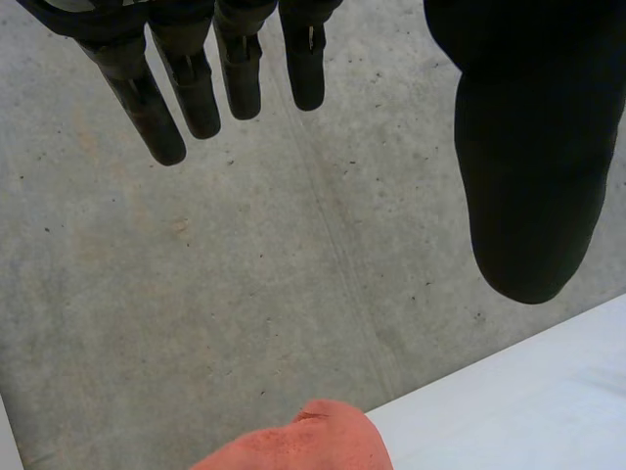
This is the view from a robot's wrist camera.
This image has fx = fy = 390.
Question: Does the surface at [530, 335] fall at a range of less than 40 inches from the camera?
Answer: Yes.

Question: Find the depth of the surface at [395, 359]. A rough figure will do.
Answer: 69 centimeters.

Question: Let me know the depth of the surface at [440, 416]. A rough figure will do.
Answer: 56 centimeters.

